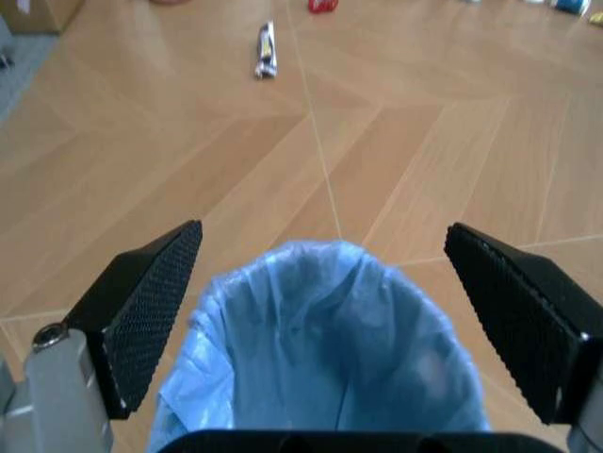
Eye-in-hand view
Q1. From the viewpoint of this shot, is point (251, 244) under 30 centimeters away?
A1. No.

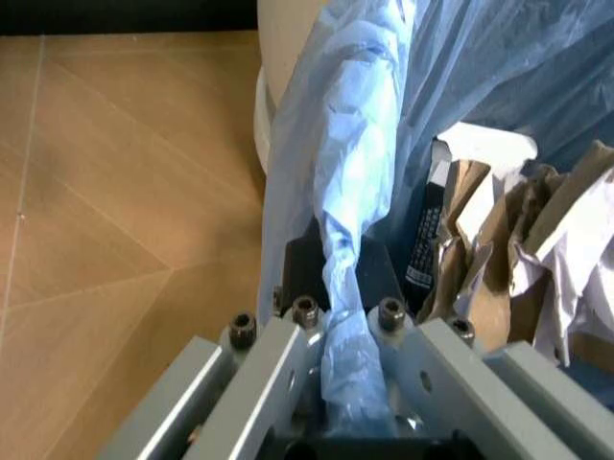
Q2. From the viewpoint of this shot, is point (75, 277) under 20 centimeters away?
A2. No.

